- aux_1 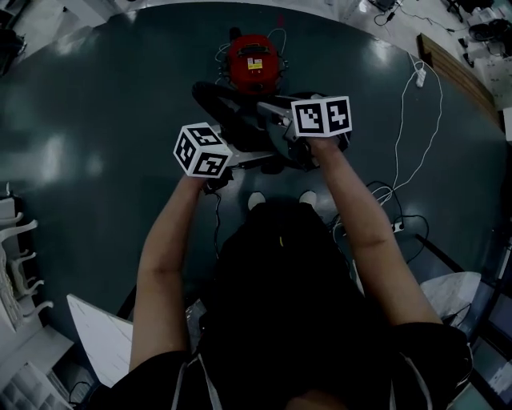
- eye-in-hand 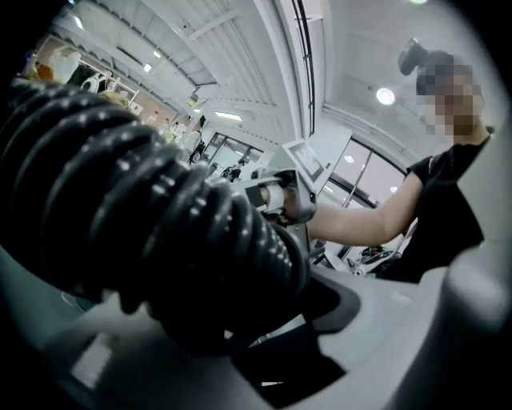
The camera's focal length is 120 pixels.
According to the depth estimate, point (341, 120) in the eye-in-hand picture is 3.4 metres from the camera.
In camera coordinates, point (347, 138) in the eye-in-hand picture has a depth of 3.3 metres.
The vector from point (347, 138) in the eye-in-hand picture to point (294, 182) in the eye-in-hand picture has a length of 4.9 metres.
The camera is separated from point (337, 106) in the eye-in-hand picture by 3.0 metres.
